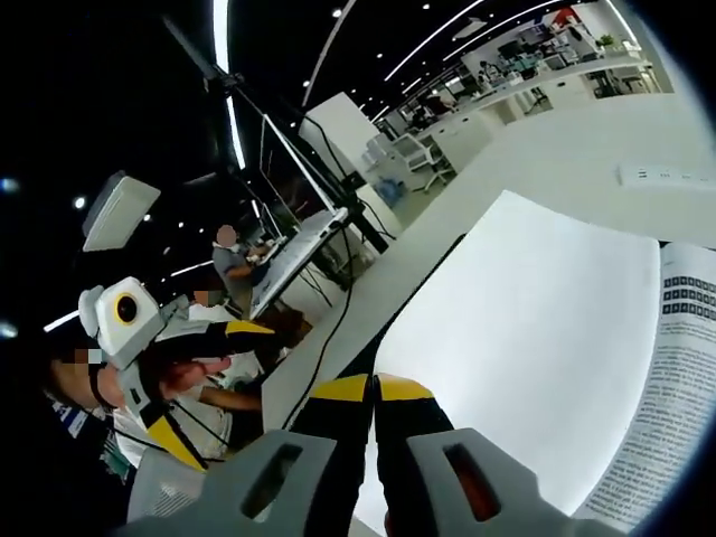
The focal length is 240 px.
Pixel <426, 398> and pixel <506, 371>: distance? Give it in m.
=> Estimated: 0.089 m.
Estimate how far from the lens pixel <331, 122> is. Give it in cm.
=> Roughly 373.6 cm from the viewpoint.
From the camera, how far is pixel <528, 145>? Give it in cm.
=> Estimated at 41.3 cm.
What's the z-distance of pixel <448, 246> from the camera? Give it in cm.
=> Somewhere near 35.1 cm.
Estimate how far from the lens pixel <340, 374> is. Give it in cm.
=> I'd estimate 29.1 cm.
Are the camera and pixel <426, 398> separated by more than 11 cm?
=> No
